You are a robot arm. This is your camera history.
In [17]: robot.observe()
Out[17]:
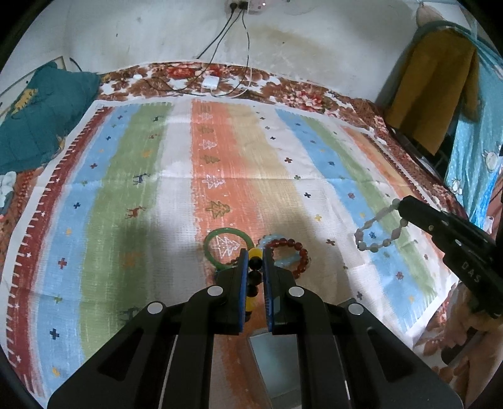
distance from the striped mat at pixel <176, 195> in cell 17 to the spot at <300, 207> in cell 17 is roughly 9.3 inches
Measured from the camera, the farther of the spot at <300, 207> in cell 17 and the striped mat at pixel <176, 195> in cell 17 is the spot at <300, 207> in cell 17.
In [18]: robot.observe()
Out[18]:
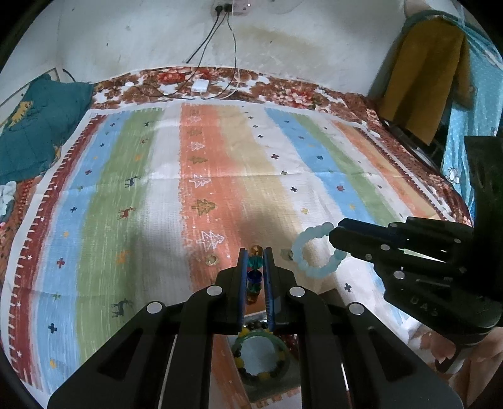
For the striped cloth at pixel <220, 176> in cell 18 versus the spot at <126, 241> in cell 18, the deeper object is the striped cloth at pixel <220, 176> in cell 18.
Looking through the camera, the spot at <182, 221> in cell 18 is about 11.8 inches away.
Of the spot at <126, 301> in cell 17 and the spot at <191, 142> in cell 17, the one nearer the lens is the spot at <126, 301> in cell 17.
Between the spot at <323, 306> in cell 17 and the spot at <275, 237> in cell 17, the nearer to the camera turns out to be the spot at <323, 306> in cell 17.
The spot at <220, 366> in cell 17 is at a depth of 6.6 inches.
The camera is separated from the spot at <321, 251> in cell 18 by 12.5 inches.
